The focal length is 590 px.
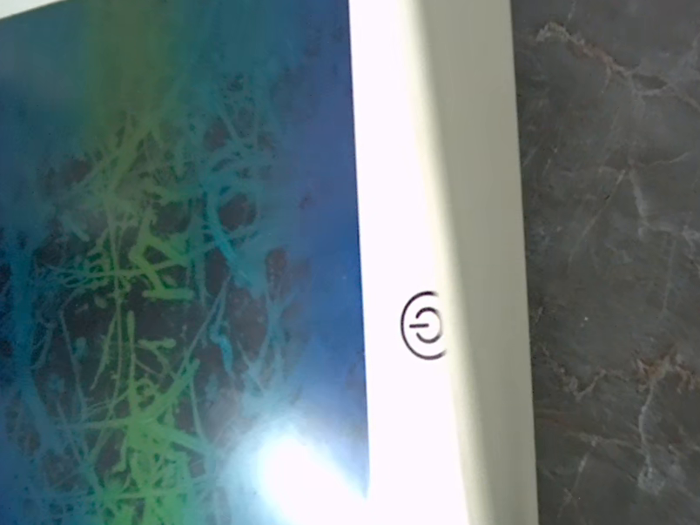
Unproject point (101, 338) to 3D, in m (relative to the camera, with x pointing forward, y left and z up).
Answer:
(0.168, 0.058, -0.018)

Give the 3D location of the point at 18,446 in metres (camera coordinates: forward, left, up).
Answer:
(0.182, 0.081, -0.045)

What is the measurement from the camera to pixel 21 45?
185 mm

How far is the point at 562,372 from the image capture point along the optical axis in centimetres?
12.5

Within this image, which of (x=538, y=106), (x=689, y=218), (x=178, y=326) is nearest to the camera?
(x=689, y=218)

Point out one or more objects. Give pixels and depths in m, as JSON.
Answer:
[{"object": "power symbol", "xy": [421, 323], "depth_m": 0.127}]

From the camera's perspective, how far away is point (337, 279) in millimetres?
135

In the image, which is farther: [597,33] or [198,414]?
[198,414]

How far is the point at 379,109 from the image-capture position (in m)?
0.132

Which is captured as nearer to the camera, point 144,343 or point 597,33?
point 597,33

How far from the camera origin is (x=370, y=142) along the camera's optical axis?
0.434 feet

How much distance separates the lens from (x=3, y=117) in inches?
7.38

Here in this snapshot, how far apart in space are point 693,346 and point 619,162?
42 mm

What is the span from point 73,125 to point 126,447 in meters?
0.077

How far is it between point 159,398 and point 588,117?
4.73 inches

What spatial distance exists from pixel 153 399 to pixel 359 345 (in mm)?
56

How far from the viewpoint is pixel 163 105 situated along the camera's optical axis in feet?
0.520

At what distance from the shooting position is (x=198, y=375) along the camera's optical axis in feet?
0.501
